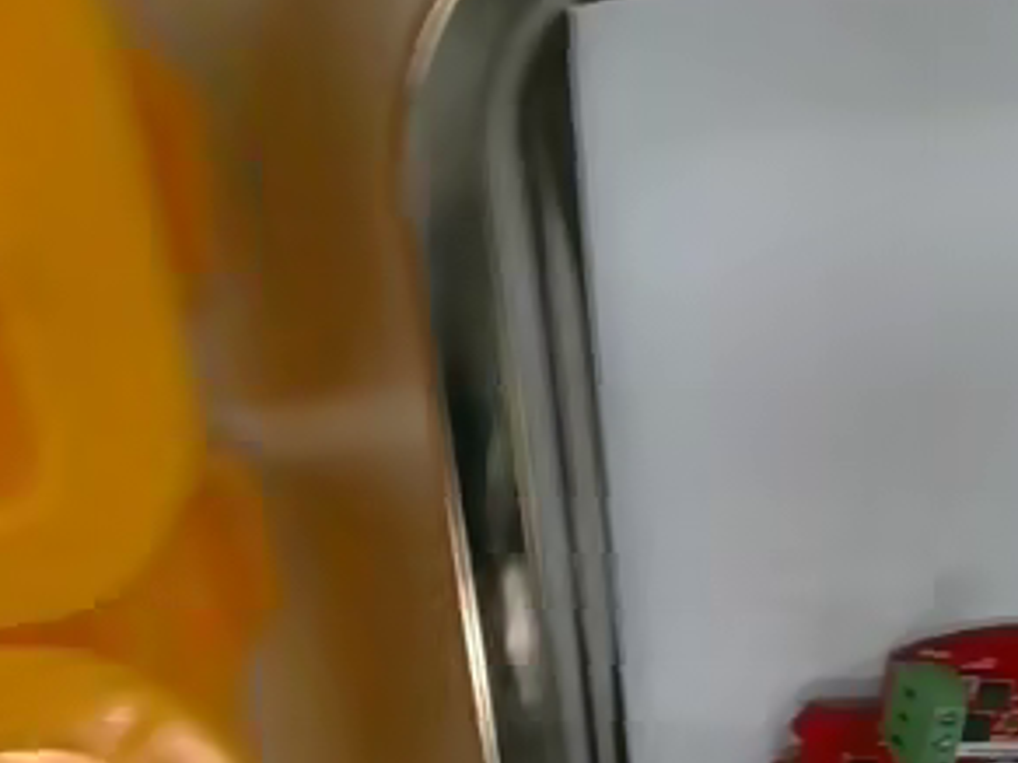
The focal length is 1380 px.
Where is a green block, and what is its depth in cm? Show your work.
Location: (925, 708)
Endpoints: (886, 721), (963, 721)
Size in pixels = 963 - 886 = 77 px
Actual size ≈ 1.4 cm
Distance = focal length × actual size / size in pixels = 1380 × 1.4 / 77 = 25.1 cm
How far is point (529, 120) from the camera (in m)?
0.186
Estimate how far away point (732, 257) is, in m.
0.211
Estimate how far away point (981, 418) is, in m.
0.229
